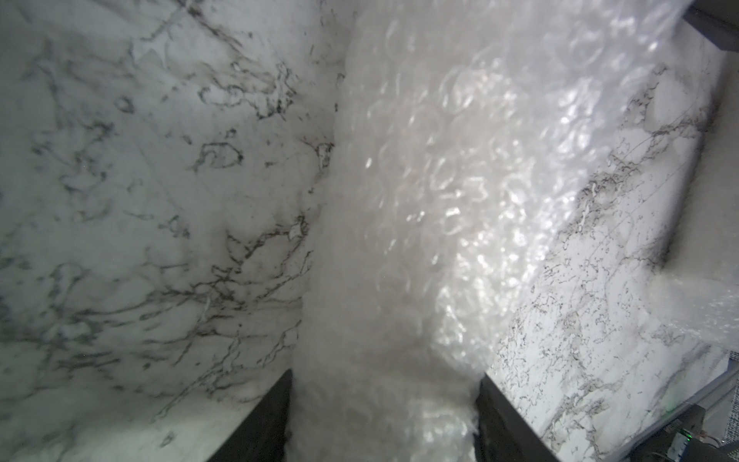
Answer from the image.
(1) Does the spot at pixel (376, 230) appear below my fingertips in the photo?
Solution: no
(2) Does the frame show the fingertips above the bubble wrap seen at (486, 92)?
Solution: no
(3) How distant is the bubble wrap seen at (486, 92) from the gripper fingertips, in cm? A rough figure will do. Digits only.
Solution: 9
